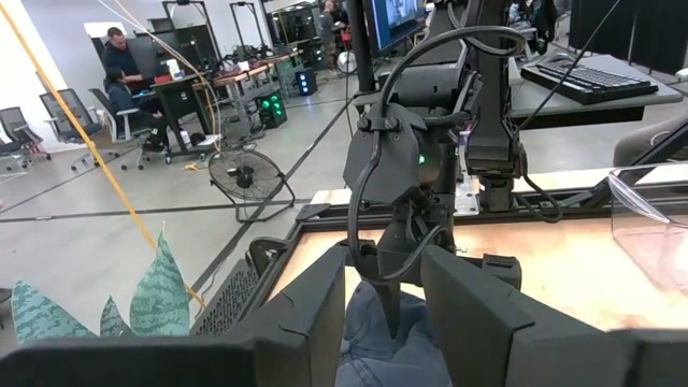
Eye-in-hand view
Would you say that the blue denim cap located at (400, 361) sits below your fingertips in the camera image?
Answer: yes
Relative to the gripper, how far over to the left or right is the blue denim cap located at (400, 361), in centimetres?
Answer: 4 centimetres right
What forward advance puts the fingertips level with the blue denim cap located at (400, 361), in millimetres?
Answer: 184 millimetres
